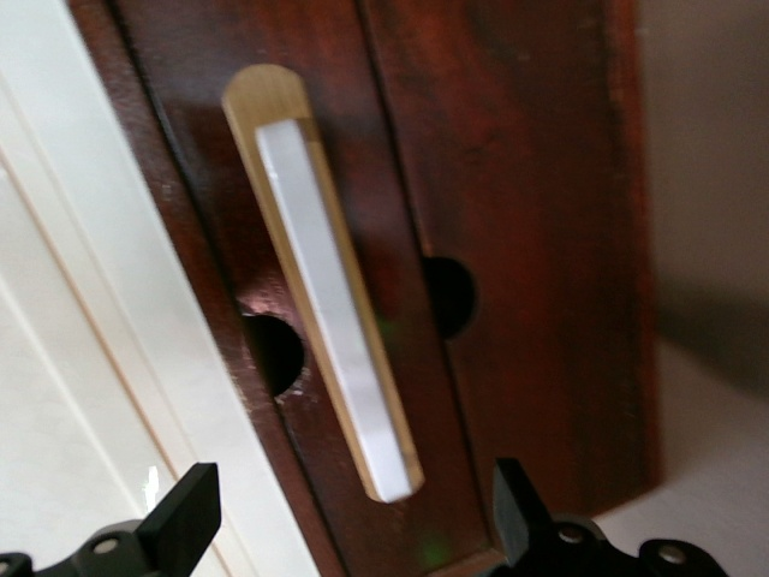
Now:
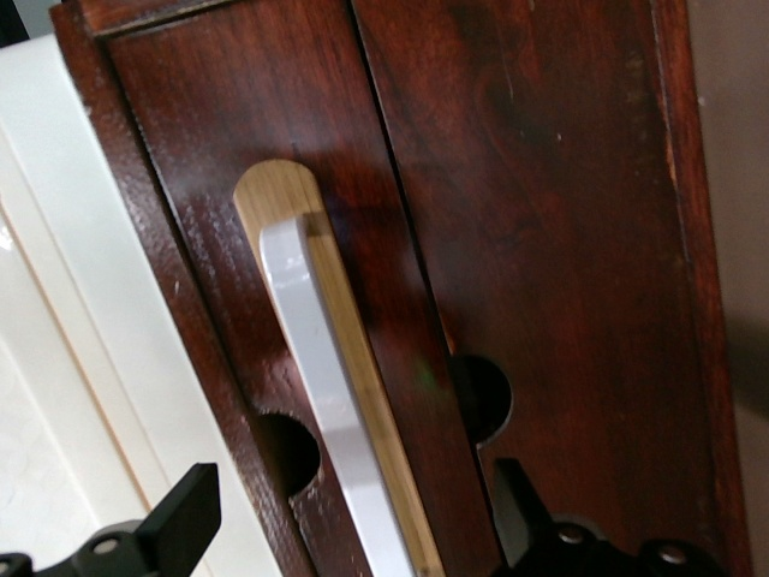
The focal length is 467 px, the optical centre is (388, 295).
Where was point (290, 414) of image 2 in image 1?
[276, 315]
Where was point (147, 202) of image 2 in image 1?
[133, 102]
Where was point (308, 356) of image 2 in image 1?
[307, 247]
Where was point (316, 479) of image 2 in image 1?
[301, 377]
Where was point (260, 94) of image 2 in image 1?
out of view
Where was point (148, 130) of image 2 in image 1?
[132, 25]
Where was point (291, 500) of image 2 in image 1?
[278, 398]
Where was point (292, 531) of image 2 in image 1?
[279, 427]
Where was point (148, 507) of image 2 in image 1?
[139, 412]
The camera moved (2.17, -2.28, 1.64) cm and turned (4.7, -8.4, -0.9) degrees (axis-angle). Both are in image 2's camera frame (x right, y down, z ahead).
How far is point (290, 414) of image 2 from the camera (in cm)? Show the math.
Same point in image 1: (276, 315)
Lens distortion: small
With the camera's turn undone = (276, 315) rotated by (-4.7, 8.4, 0.9) degrees = (345, 352)
Shift in y = 352 - 414 = -62 px
Pixels from centre = 352 - 295 = 57 px
Depth = (focal length * move down - pixels from centre * move ahead) / shift = (467 * (-2.28) - 57 * 1.64) / (-62) = (-1064.76 - 93.48) / (-62) = -1158.24 / (-62) = 18.7 cm
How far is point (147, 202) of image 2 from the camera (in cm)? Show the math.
Same point in image 1: (133, 102)
Lens distortion: small
With the camera's turn undone = (133, 102) rotated by (-4.7, 8.4, 0.9) degrees = (224, 153)
Shift in x = 224 - 147 = 77 px
Pixels from centre = 224 - 388 = -164 px
Depth = (focal length * move right - pixels from centre * move ahead) / shift = (467 * 2.17 - (-164) * 1.64) / 77 = (1013.39 - (-268.96)) / 77 = 1282.35 / 77 = 16.7 cm
